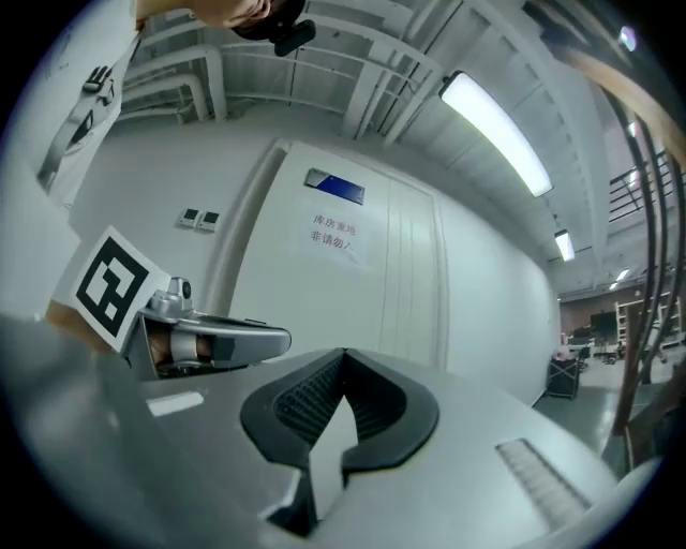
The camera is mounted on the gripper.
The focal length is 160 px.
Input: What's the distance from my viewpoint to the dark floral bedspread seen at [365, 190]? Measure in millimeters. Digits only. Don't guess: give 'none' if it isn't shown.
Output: none
Input: Tell me which of the door seen at [355, 288] and point [479, 199] is more distant from the lens. Don't guess: give 'none' if it isn't shown.
Output: point [479, 199]
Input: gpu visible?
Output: no
Input: For the log: distance between point [258, 131] and point [396, 331]? Measure in millimeters. Digits only.
Output: 1315
Input: From the camera, how far is point [433, 207]? Measure in millimeters. Digits only.
Output: 941
